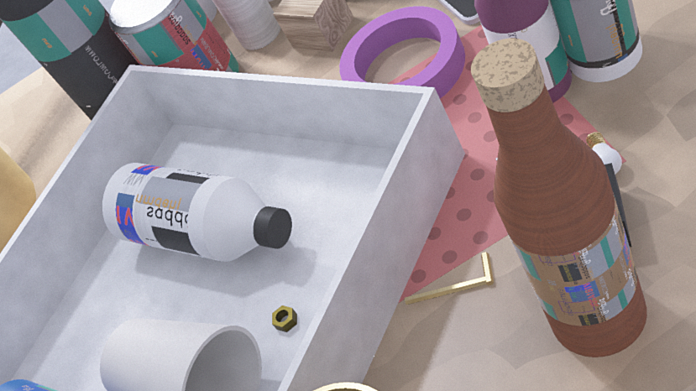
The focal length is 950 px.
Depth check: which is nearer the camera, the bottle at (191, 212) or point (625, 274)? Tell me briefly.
Point (625, 274) is nearer the lens.
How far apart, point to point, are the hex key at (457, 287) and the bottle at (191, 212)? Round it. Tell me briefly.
~0.21 meters
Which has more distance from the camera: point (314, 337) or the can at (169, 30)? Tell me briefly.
The can at (169, 30) is more distant.
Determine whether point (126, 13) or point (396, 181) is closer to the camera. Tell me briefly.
Looks like point (396, 181).
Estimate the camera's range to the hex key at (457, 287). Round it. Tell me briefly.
About 0.64 meters.
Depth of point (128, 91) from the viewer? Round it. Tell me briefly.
Estimated at 0.82 meters.
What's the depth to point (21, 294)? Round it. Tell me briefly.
The camera is 0.75 meters from point (21, 294).
